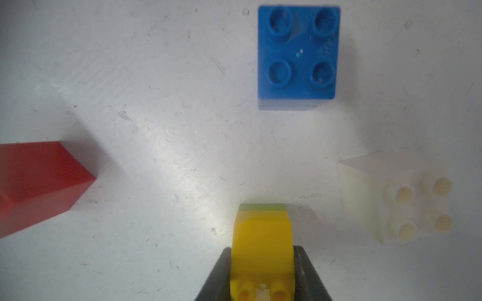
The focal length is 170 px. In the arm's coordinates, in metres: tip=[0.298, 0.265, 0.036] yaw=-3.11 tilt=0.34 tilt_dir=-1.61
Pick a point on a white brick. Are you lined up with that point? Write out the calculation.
White brick: pixel (396, 198)
Spot straight below the gripper: (254, 251)
Offset right in the picture ≈ 0.060 m
Offset up in the picture ≈ 0.036 m
Picture right, in the arm's axes = (cos(yaw), sin(yaw)) = (cos(-3.11), sin(-3.11)) = (-1.000, -0.032)
Picture up, in the arm's axes = (-sin(yaw), cos(yaw)) = (0.032, -1.000)
Move = offset right · picture right + offset up · picture up = 0.060 · (-1.000, -0.032) + 0.036 · (0.032, -1.000) = (-0.059, -0.038) m
Target = tip + move = (0.298, 0.265) + (-0.059, -0.038) = (0.239, 0.227) m
Distance to move = √((-0.059)² + (-0.038)²) = 0.070 m
Lined up (within 0.02 m)? 0.070 ≥ 0.02, so no
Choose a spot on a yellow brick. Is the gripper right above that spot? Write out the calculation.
Yellow brick: pixel (261, 234)
Spot straight below the gripper: (254, 251)
Offset right in the picture ≈ 0.003 m
Offset up in the picture ≈ 0.014 m
Picture right, in the arm's axes = (cos(yaw), sin(yaw)) = (cos(-3.11), sin(-3.11)) = (-1.000, -0.032)
Picture up, in the arm's axes = (-sin(yaw), cos(yaw)) = (0.032, -1.000)
Move = offset right · picture right + offset up · picture up = 0.003 · (-1.000, -0.032) + 0.014 · (0.032, -1.000) = (-0.003, -0.014) m
Target = tip + move = (0.298, 0.265) + (-0.003, -0.014) = (0.295, 0.251) m
Distance to move = √((-0.003)² + (-0.014)²) = 0.014 m
Lined up (within 0.02 m)? 0.014 < 0.02, so yes
